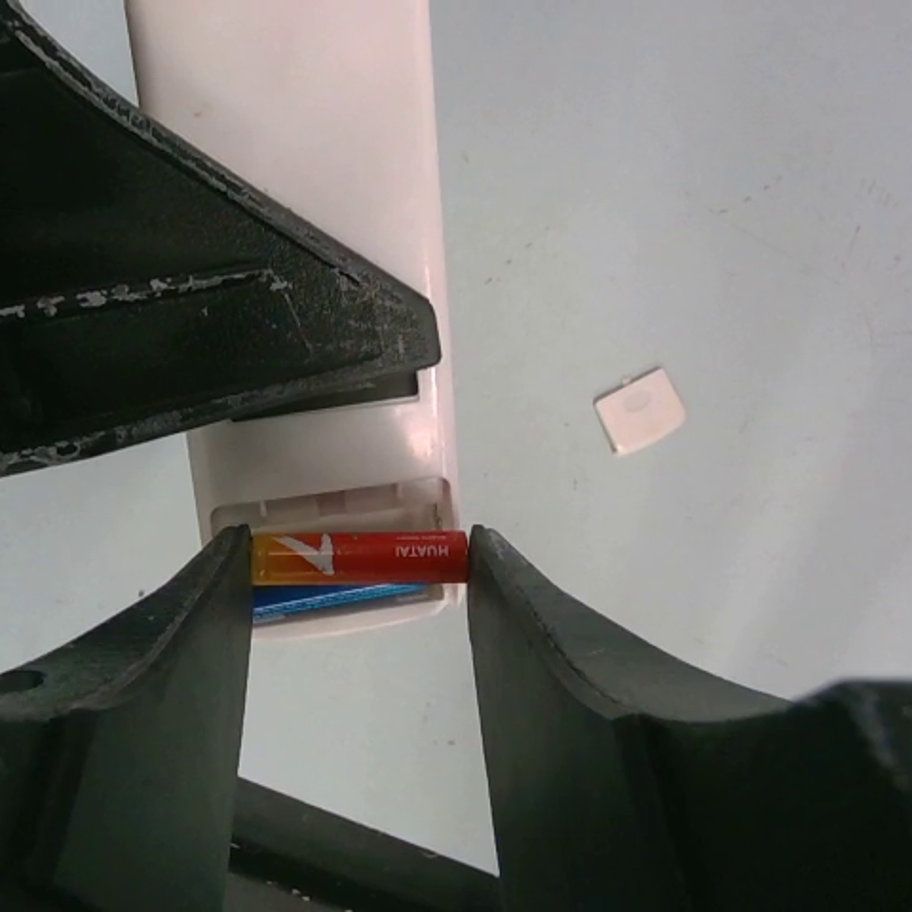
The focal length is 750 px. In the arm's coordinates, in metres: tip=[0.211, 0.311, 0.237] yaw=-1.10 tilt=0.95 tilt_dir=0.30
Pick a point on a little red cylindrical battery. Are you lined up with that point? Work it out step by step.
Little red cylindrical battery: pixel (297, 559)
Where the gripper would land, going straight down: (361, 544)
Error right in the picture ≈ -0.014 m
Error up in the picture ≈ -0.002 m
Picture right, in the arm's axes = (cos(yaw), sin(yaw)) = (cos(-1.10), sin(-1.10)) = (0.454, -0.891)
Picture up, in the arm's axes = (-sin(yaw), cos(yaw)) = (0.891, 0.454)
Move = error right * picture right + error up * picture up = -0.014 * (0.454, -0.891) + (-0.002) * (0.891, 0.454) = (-0.008, 0.012) m
Target = tip + move = (0.211, 0.311) + (-0.008, 0.012) = (0.203, 0.323) m
Distance to move = sqrt((-0.008)^2 + 0.012^2) = 0.014 m
Lined up (within 0.02 m)? 0.014 < 0.02, so yes
